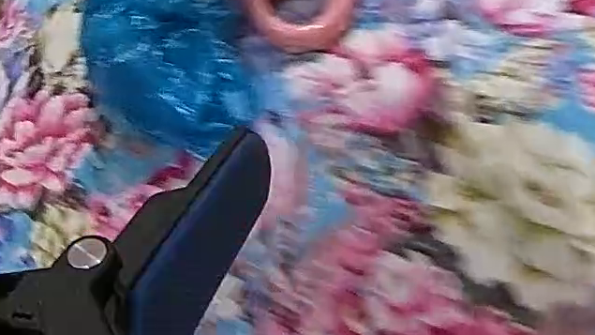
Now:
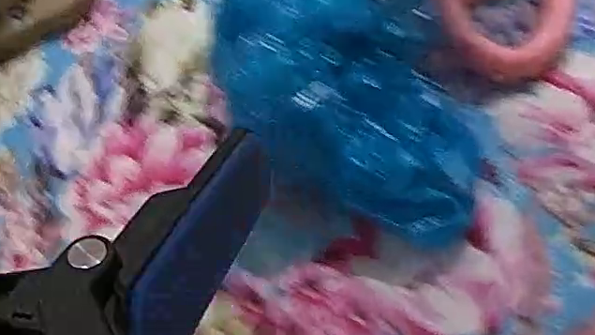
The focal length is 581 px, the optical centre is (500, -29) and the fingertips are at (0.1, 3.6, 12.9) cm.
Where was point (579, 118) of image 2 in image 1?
[348, 78]
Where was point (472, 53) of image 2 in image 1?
[270, 32]
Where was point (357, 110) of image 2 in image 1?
[170, 65]
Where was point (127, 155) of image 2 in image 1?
[28, 119]
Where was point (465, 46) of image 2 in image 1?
[264, 26]
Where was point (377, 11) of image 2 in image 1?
out of view
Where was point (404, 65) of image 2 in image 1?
[208, 34]
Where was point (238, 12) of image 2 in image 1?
out of view
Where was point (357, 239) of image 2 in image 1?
[177, 167]
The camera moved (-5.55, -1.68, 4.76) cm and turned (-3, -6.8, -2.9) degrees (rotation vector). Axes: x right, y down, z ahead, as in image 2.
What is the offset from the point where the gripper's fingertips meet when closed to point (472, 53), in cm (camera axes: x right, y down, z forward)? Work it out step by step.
Same point in image 1: (270, 32)
Lens distortion: too large to triangulate
Depth ≈ 17.0 cm
Right of the camera = (x − centre x) × depth ÷ focal length = (472 − 500) × 17.0 ÷ 581 = -0.8 cm
Down from the camera = (y − centre y) × depth ÷ focal length = (53 − (-29)) × 17.0 ÷ 581 = 2.4 cm
Offset = (right, down, depth) − fingertips = (-0.8, 2.4, 17.0) − (0.1, 3.6, 12.9) = (-0.9, -1.2, 4.1) cm
Between the fingers? no
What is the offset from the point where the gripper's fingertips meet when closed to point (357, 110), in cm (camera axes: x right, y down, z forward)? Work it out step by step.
Same point in image 1: (170, 65)
Lens distortion: too large to triangulate
Depth ≈ 13.2 cm
Right of the camera ≈ -3.4 cm
Down from the camera ≈ 3.3 cm
Offset = (right, down, depth) − fingertips = (-3.4, 3.3, 13.2) − (0.1, 3.6, 12.9) = (-3.5, -0.3, 0.3) cm
Between the fingers? maybe
